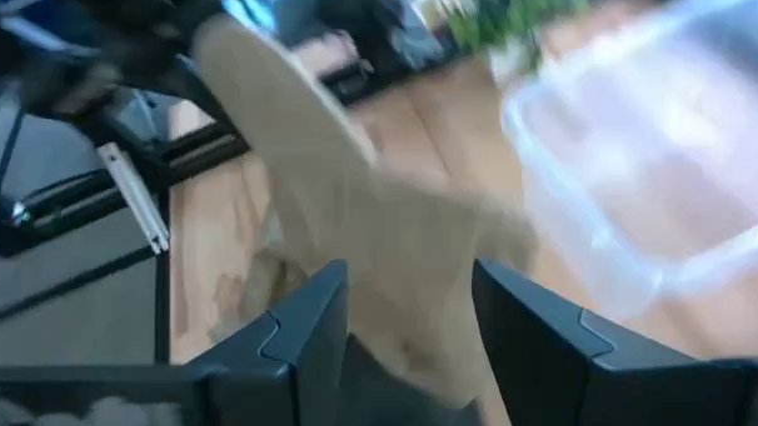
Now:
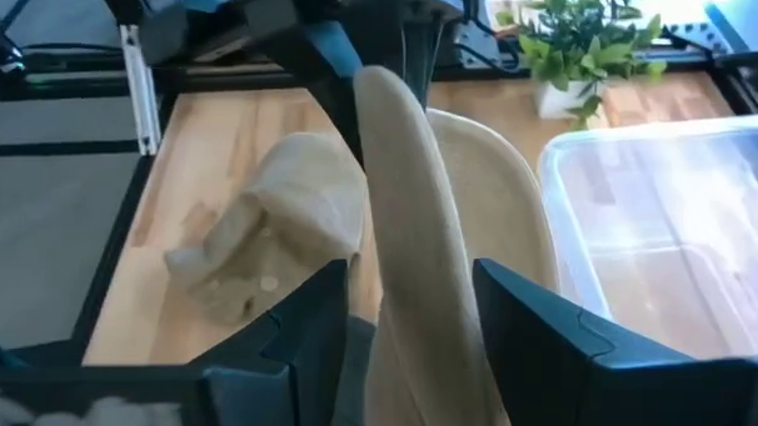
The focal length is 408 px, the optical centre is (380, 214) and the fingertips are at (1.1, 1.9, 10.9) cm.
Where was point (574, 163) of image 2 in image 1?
[538, 106]
